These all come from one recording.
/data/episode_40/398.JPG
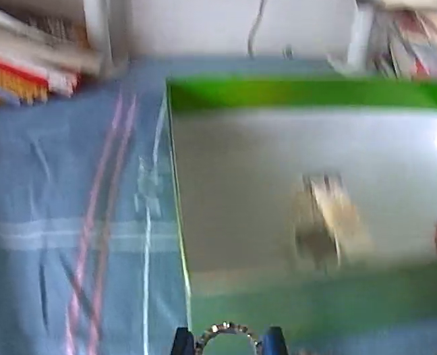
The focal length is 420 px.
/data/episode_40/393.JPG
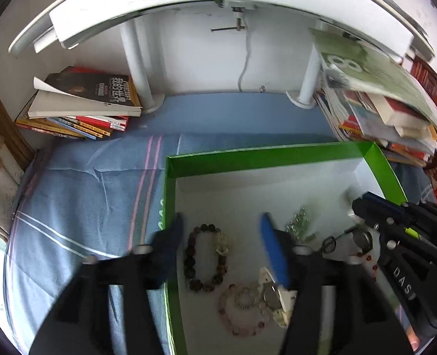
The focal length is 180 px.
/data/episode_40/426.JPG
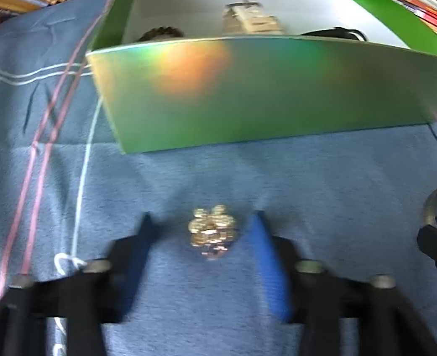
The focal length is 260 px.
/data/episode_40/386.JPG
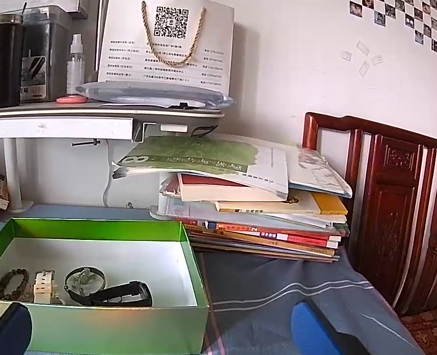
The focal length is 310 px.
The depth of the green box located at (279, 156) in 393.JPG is 17.7 centimeters.
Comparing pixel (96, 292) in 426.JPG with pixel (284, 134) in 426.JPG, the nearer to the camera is pixel (96, 292) in 426.JPG.
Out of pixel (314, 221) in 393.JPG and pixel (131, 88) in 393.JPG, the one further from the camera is pixel (131, 88) in 393.JPG.
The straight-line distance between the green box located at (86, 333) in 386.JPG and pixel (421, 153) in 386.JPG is 95.2 centimeters.
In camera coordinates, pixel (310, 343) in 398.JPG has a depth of 21.7 centimeters.
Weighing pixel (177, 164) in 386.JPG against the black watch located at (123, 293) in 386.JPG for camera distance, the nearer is the black watch located at (123, 293) in 386.JPG.
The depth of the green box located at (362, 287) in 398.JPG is 18.6 centimeters.
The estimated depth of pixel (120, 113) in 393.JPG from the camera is 25.9 centimeters.
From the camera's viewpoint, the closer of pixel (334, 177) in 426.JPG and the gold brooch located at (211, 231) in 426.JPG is the gold brooch located at (211, 231) in 426.JPG.
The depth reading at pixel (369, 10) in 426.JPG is 22.2 centimeters.
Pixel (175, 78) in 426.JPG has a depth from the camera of 10.7 centimeters.
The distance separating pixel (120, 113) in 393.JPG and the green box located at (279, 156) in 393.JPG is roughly 26.0 centimeters.
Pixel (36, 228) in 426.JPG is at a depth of 12.0 centimeters.
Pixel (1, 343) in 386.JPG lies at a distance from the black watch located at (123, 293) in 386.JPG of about 32.9 centimeters.
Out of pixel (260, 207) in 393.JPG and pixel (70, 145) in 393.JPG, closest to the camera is pixel (260, 207) in 393.JPG.
